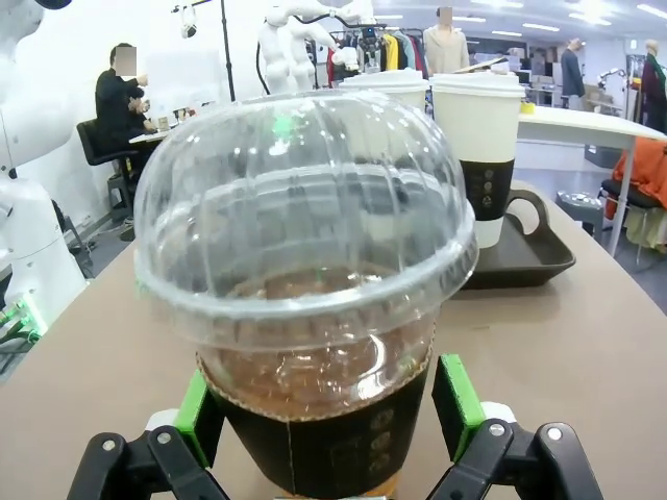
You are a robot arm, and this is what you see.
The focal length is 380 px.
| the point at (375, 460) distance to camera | 0.106 meters. |
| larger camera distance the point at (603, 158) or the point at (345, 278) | The point at (603, 158). |
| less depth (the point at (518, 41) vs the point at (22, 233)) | The point at (22, 233). |
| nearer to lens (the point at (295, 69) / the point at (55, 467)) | The point at (55, 467). |
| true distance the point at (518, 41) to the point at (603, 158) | 2.563 meters. |
